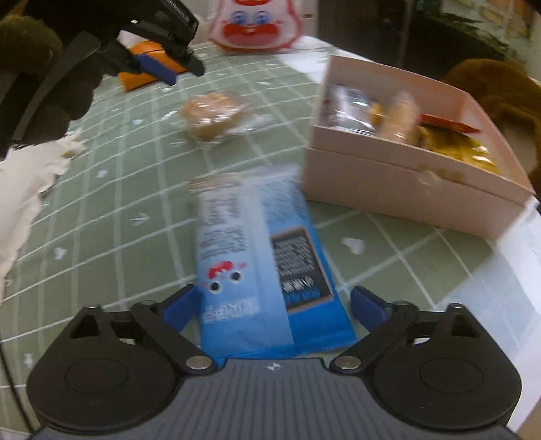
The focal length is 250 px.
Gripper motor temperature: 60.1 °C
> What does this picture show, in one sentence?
A black gripper is positioned by a shiny blue packet on a green flowered tablecloth, next to an open pale pink box of items.
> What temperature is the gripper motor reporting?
The gripper motor is reporting 60.1 °C.
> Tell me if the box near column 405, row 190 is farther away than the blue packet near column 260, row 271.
yes
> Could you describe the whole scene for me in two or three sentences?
A shiny blue packet lies on a green tablecloth patterned with pale lines and small white flowers, with black gripper fingers reaching in from the bottom edge. To the right is an open pale pink box holding several items, and a smaller clear-wrapped item sits further back. Another black mechanical part is visible at the upper left, and a red object with a cartoon-like face is at the top.
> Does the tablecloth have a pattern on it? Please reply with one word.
Yes
